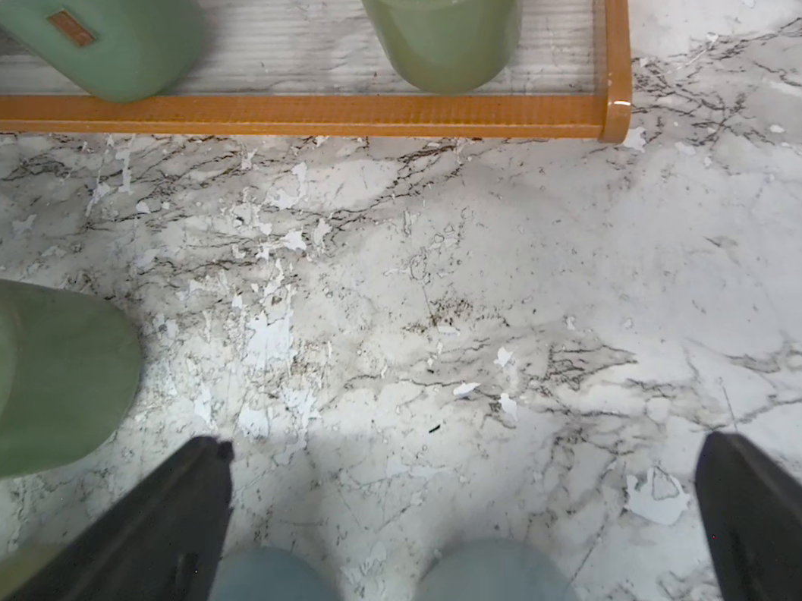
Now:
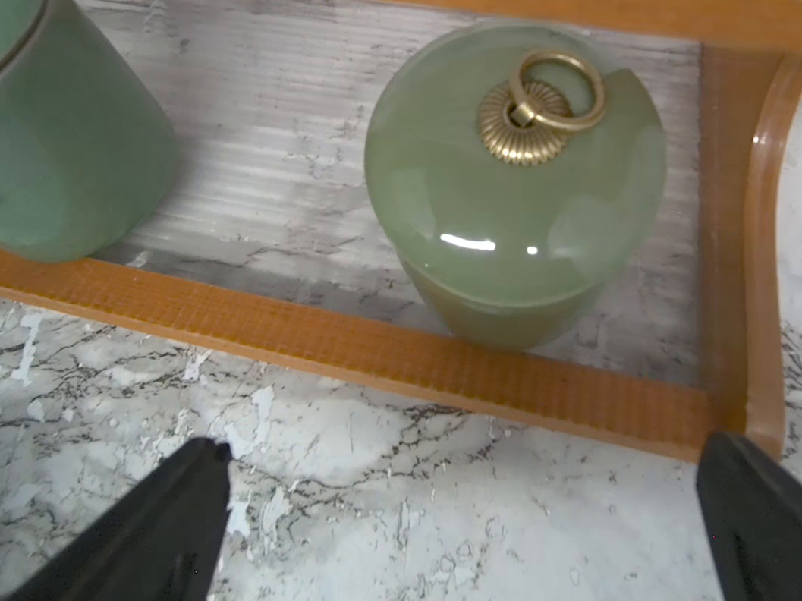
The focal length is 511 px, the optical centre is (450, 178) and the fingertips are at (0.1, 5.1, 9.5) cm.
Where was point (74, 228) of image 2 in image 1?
[147, 68]
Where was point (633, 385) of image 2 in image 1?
[544, 99]
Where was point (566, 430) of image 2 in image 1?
[502, 134]
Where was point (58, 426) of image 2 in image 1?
[161, 213]
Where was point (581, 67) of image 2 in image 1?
out of view
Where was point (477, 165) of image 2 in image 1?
out of view
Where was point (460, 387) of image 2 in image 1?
[430, 119]
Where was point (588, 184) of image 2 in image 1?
out of view
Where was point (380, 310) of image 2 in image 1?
[371, 92]
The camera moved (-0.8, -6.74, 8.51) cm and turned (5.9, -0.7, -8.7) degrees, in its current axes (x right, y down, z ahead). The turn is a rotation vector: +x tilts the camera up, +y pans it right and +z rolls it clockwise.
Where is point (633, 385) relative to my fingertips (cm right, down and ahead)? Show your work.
In image 1: (544, 99)
Lens distortion: small, but non-square pixels can throw off triangulation
Estimated depth ≈ 17.0 cm
Right of the camera ≈ 6.1 cm
Down from the camera ≈ 6.4 cm
Offset = (right, down, depth) - fingertips = (6.1, 6.4, 17.0) - (0.1, 5.1, 9.5) = (6.0, 1.3, 7.5) cm
If I closed now, would that point be between the fingertips? no
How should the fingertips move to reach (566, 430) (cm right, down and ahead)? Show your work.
In image 1: (502, 134)
Lens distortion: small, but non-square pixels can throw off triangulation
Estimated depth ≈ 16.7 cm
Right of the camera ≈ 3.8 cm
Down from the camera ≈ 7.7 cm
Offset = (right, down, depth) - fingertips = (3.8, 7.7, 16.7) - (0.1, 5.1, 9.5) = (3.7, 2.6, 7.2) cm
If I closed now, would that point be between the fingertips? no
